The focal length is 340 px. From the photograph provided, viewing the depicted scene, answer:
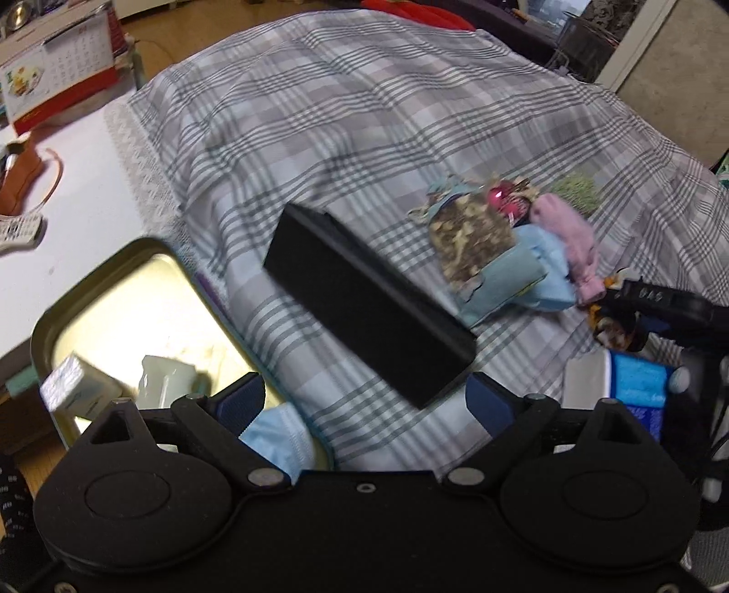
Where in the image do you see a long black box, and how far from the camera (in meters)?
[365,301], 0.221 meters

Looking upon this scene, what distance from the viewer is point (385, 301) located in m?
0.213

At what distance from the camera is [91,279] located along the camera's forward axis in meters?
0.263

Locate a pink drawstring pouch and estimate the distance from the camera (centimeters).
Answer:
[569,236], 25.7 centimeters

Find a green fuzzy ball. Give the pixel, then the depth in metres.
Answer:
(576, 191), 0.299 metres

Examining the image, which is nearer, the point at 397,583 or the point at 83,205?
the point at 397,583

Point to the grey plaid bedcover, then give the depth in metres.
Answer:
(365, 127), 0.340 metres

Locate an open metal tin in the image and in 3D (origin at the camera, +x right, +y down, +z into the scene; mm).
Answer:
(114, 282), at (-270, -16, 288)

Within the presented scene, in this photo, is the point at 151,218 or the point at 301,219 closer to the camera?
the point at 301,219

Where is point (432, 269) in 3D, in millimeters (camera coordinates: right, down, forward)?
(54, -24, 285)

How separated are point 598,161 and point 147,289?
0.676 m

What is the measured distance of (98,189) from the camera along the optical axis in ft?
1.167

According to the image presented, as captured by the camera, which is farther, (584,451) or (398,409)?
(398,409)

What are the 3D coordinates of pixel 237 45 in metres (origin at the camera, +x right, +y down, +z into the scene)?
(-0.208, -0.403, 0.404)

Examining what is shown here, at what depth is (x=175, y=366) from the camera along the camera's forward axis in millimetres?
254

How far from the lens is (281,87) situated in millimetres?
356

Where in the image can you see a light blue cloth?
(542, 260)

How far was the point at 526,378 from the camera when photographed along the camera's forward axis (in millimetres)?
251

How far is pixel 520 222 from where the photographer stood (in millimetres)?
294

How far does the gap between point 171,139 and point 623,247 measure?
0.607 m

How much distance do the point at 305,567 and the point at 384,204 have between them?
298mm

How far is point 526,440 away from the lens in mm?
73

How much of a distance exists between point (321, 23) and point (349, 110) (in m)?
0.264
